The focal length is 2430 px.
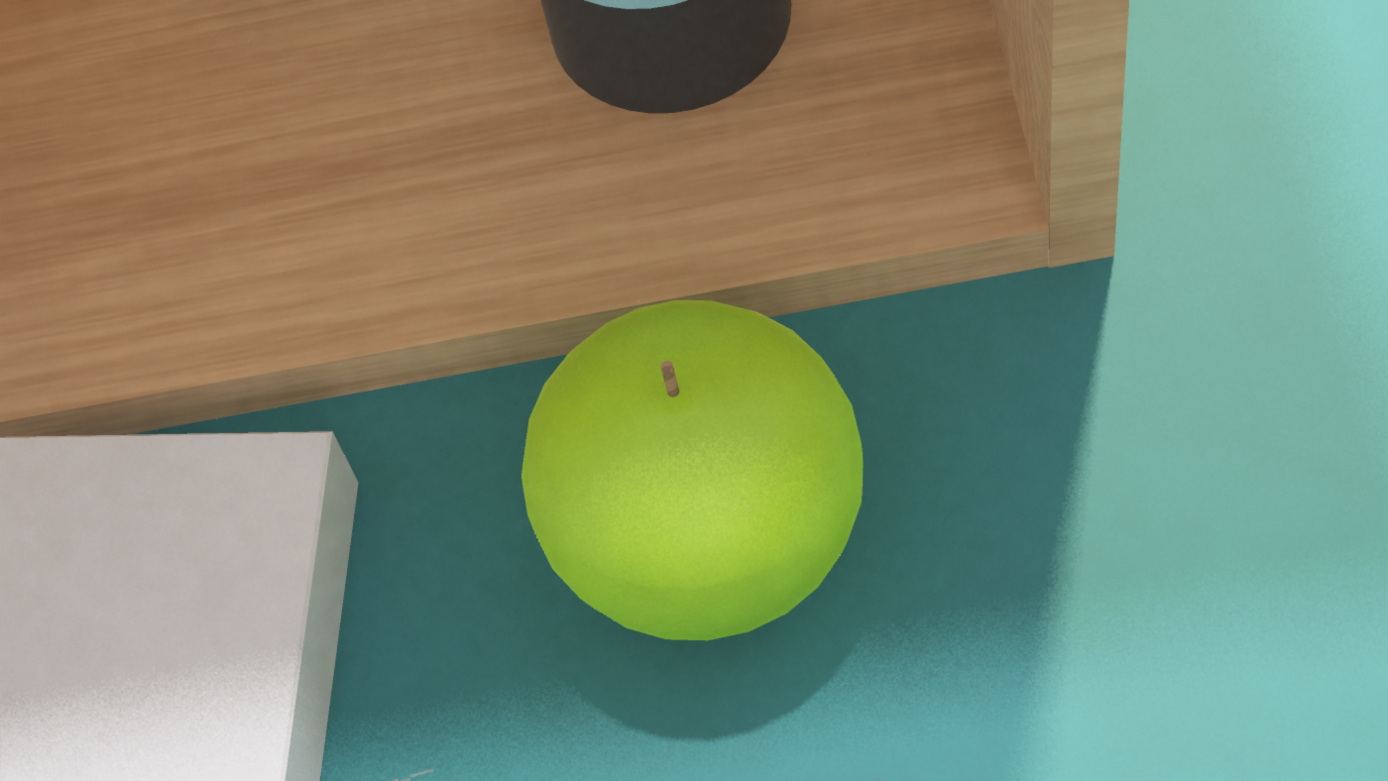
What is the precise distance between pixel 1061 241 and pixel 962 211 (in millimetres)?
24

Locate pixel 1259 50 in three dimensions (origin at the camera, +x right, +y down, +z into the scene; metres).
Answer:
(0.138, -0.083, 0.592)

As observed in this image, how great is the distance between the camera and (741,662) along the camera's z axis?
527 millimetres

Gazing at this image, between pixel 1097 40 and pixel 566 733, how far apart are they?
0.605 ft

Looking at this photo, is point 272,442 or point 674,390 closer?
point 674,390

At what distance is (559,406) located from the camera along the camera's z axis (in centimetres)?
49.6

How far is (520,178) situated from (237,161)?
2.81 inches

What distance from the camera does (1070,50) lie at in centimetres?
49.8

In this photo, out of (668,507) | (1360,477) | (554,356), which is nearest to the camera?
(668,507)

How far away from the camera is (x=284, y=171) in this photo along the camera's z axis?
23.17 inches

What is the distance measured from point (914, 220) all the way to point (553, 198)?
86 mm

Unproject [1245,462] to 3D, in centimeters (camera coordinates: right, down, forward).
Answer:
(12.2, 1.6, 53.7)

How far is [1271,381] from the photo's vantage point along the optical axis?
546 mm

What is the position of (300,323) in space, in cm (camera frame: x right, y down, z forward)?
(-9.2, -1.6, 56.6)

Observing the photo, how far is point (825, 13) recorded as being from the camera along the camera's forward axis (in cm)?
59.3

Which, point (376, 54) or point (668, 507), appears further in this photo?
point (376, 54)

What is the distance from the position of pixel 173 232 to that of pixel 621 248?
110 millimetres

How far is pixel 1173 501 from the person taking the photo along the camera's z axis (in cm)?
53.4

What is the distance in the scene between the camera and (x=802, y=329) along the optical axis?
0.567m

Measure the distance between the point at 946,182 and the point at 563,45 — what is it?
0.319 feet

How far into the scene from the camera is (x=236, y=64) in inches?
23.89

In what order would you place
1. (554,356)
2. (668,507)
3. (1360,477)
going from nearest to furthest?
(668,507) → (1360,477) → (554,356)
